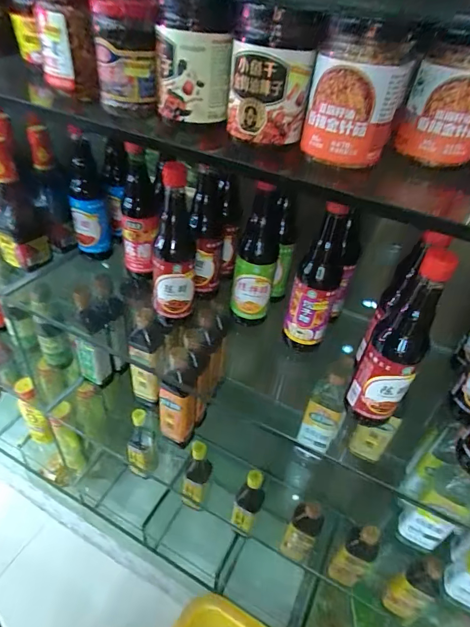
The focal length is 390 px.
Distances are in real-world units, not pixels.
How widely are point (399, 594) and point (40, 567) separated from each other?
43.45 inches

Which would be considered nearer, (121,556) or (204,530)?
(204,530)

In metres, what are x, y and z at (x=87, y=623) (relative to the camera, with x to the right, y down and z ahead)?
(-0.454, 0.953, 1.213)

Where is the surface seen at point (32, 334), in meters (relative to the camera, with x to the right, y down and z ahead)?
(-0.454, 0.047, 0.884)

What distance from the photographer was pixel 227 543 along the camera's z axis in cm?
109.5

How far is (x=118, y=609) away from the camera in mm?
1210

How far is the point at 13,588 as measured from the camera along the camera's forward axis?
4.108 ft

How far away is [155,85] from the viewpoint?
0.345 metres

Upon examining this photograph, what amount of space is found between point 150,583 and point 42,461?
0.505m

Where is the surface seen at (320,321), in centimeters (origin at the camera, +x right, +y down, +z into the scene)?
(12.3, 1.2, 57.0)

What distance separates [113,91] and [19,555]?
1478 millimetres

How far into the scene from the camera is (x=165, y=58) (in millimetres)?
326

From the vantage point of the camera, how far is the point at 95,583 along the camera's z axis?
1255mm

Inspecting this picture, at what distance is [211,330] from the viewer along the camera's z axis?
774 millimetres

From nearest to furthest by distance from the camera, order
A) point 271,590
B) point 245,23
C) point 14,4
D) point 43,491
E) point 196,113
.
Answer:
point 245,23
point 196,113
point 14,4
point 271,590
point 43,491

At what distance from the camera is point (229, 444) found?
1.105m

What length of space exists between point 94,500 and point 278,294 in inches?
32.51

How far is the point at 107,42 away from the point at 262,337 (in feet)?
1.912

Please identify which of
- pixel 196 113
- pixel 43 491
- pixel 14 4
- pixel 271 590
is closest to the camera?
pixel 196 113

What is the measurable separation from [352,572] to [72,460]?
2.338ft

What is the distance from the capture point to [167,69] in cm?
32.8

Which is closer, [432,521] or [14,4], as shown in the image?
[14,4]

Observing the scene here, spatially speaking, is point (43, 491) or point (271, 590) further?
point (43, 491)
